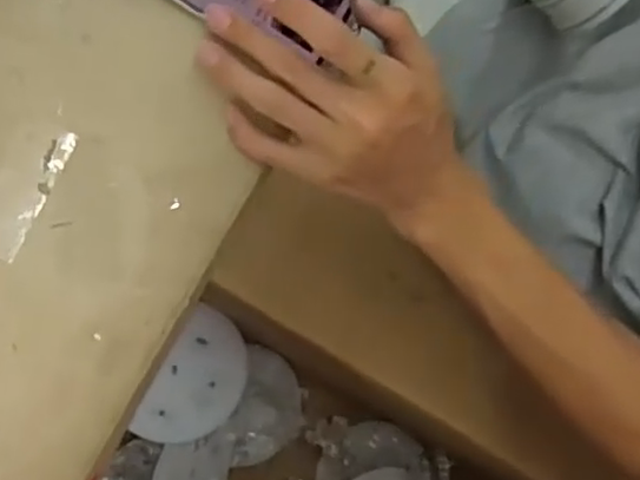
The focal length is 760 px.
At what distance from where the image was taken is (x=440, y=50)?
1.975ft

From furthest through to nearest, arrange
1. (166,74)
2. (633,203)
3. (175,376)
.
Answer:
(175,376) > (633,203) > (166,74)

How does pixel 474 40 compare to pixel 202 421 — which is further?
pixel 202 421

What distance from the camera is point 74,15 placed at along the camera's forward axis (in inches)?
14.65

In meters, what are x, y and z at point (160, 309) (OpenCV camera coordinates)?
(-0.084, 0.036, 0.387)

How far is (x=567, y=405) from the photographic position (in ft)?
1.439

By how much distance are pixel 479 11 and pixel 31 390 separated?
0.436 metres

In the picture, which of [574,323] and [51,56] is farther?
[574,323]

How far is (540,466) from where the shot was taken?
0.625 m

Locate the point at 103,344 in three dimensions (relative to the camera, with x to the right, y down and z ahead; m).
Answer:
(-0.112, 0.054, 0.379)

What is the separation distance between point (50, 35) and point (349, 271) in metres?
0.309

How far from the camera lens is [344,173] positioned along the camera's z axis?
1.284 ft

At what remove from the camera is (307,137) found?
377 millimetres

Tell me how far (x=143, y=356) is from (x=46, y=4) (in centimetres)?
18.9

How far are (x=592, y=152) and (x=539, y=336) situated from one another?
0.567ft

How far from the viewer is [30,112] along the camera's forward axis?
0.370 meters

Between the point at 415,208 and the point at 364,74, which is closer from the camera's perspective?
the point at 364,74

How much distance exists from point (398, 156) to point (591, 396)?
162 millimetres

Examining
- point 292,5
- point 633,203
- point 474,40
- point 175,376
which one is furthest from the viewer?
point 175,376

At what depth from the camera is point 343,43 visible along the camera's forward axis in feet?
1.173

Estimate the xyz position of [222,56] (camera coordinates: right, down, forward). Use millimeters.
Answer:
(-50, -92, 372)

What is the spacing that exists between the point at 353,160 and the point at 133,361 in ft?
0.499

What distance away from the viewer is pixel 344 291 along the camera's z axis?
23.43 inches
